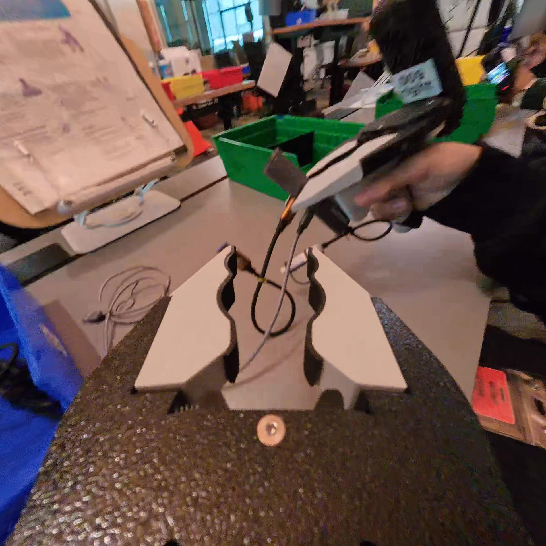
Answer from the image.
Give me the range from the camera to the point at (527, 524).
About 177 millimetres from the camera.
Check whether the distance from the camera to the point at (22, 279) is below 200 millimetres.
No
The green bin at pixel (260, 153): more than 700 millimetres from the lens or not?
No
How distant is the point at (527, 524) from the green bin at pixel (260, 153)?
552 millimetres
